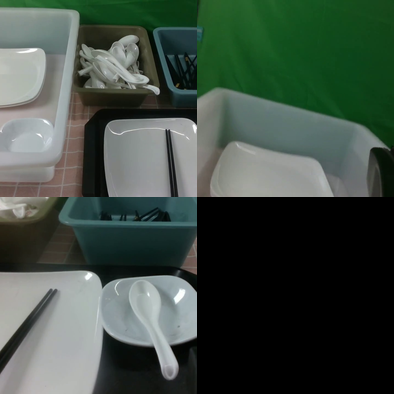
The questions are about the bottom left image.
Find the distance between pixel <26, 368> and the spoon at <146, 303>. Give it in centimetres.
16.0 centimetres.
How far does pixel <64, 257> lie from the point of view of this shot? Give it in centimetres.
45.3 centimetres.
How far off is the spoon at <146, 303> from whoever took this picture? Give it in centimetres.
32.2 centimetres.
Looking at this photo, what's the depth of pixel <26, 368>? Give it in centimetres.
26.3 centimetres.
